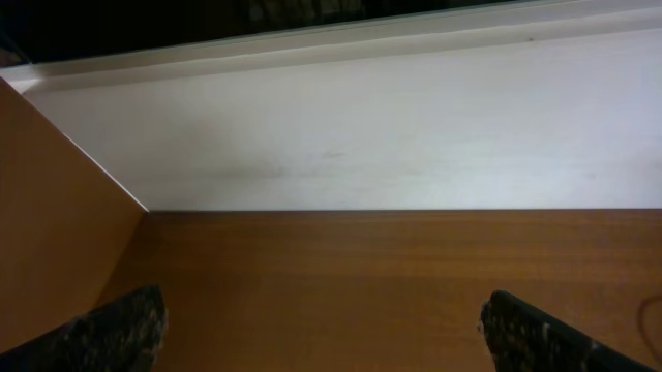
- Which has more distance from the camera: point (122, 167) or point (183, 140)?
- Point (122, 167)
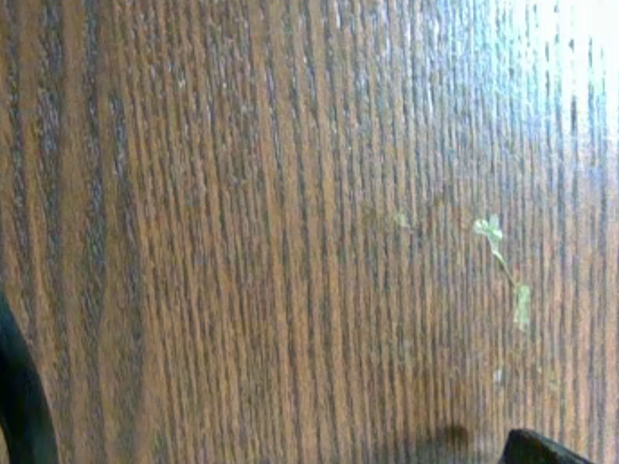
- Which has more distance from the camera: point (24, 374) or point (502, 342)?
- Point (502, 342)
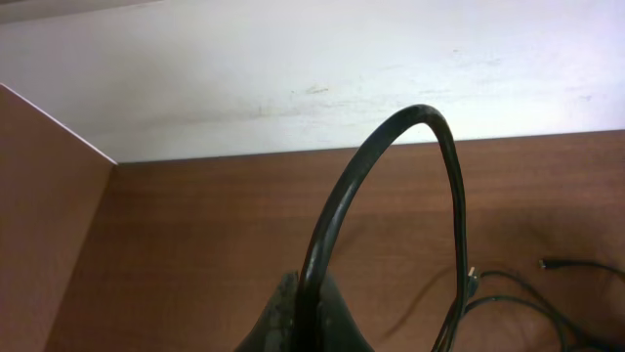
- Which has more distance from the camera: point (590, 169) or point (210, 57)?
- Point (590, 169)
